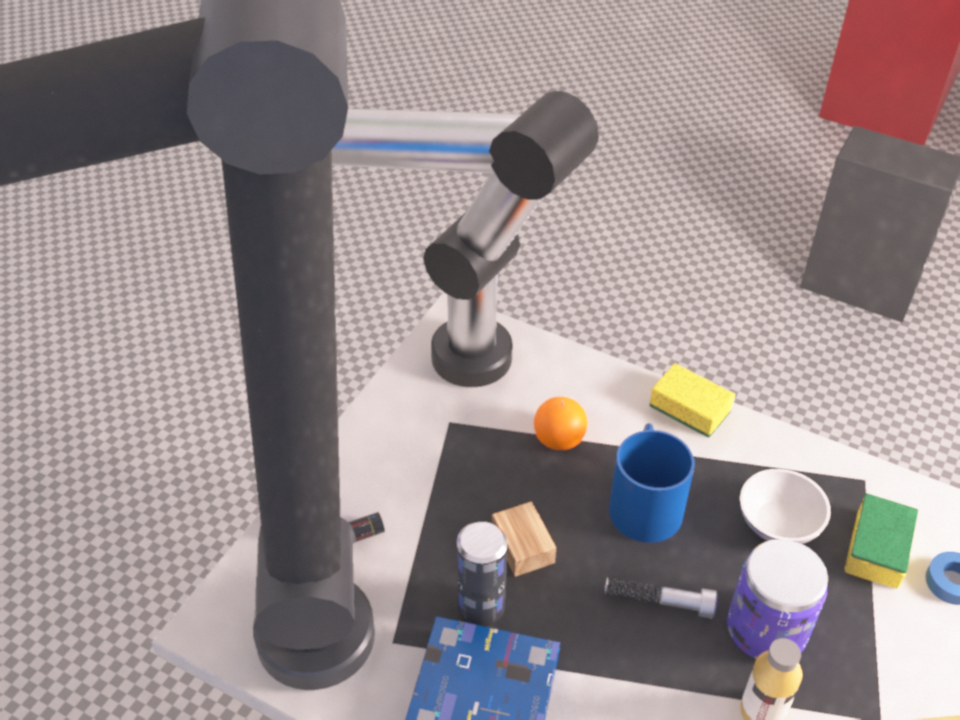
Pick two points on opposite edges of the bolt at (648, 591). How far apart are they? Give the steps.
Actual span ≈ 12.2 cm
Edges: (606, 583), (715, 605)
Span in the image = √((715 − 606)² + (605 − 583)²) = 111 px
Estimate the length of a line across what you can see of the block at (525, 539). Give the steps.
Actual span ≈ 7.6 cm
Edges: (513, 508), (537, 568)
Span in the image = √((537 − 513)² + (568 − 508)²) = 65 px
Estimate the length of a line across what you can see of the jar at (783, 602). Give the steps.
Actual span ≈ 8.6 cm
Edges: (736, 587), (818, 614)
Span in the image = √((818 − 736)² + (614 − 587)²) = 86 px
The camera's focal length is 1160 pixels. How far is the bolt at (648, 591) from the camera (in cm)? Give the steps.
Depth = focal length × actual span ÷ span in the image = 1160 × 12.2 ÷ 111 = 127.5 cm
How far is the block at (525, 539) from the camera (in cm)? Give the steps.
Depth = focal length × actual span ÷ span in the image = 1160 × 7.6 ÷ 65 = 135.6 cm
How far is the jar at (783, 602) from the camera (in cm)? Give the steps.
Depth = focal length × actual span ÷ span in the image = 1160 × 8.6 ÷ 86 = 116.0 cm
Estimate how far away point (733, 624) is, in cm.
126.8
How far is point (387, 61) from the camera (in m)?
3.250
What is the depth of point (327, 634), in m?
1.180
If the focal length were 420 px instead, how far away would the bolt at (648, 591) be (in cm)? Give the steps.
Depth = focal length × actual span ÷ span in the image = 420 × 12.2 ÷ 111 = 46.2 cm
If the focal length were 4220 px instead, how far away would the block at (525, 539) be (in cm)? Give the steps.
Depth = focal length × actual span ÷ span in the image = 4220 × 7.6 ÷ 65 = 493.4 cm
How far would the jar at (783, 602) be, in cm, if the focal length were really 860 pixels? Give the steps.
Depth = focal length × actual span ÷ span in the image = 860 × 8.6 ÷ 86 = 86.0 cm
